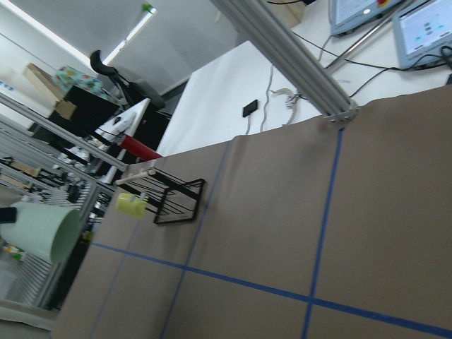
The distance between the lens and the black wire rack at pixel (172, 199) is 955 millimeters.
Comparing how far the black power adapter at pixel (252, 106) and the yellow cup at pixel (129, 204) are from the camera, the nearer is the yellow cup.
